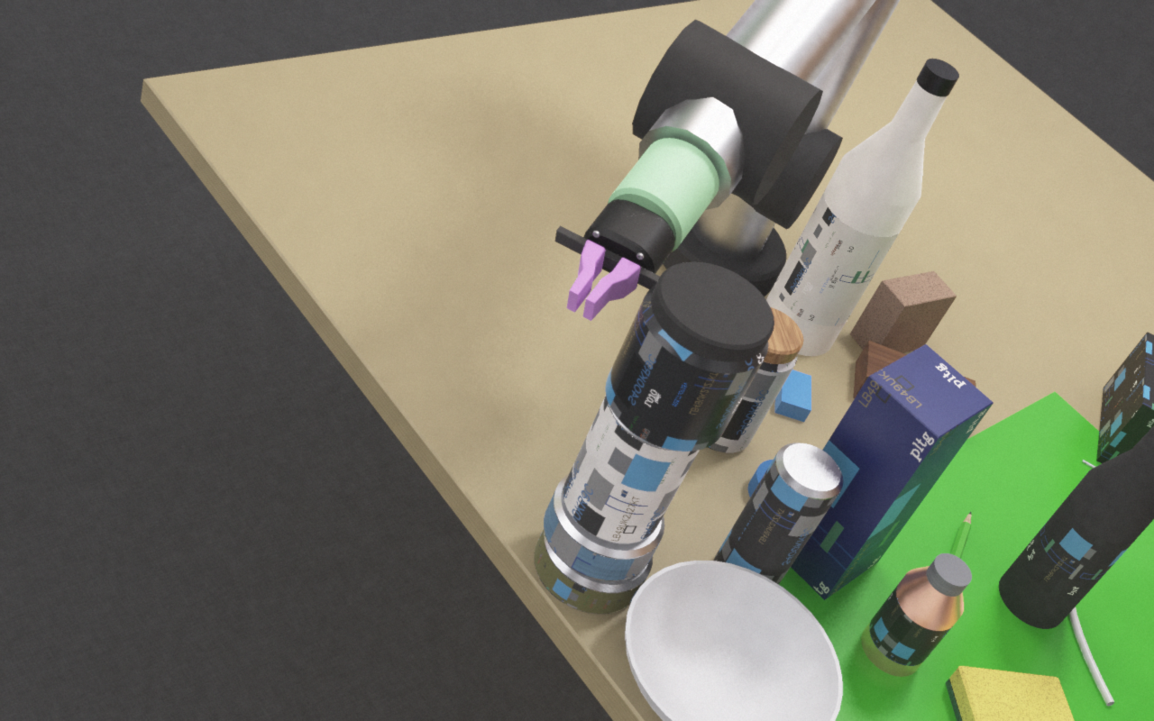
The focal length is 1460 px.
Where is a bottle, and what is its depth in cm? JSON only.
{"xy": [917, 616], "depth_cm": 108.1}
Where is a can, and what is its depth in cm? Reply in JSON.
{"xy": [783, 511], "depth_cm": 106.1}
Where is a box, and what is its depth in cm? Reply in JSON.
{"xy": [904, 312], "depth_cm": 136.2}
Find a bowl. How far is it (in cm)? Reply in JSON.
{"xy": [729, 648], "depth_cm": 108.9}
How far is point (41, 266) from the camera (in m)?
2.011
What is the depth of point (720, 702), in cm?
105.1
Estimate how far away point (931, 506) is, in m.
1.278
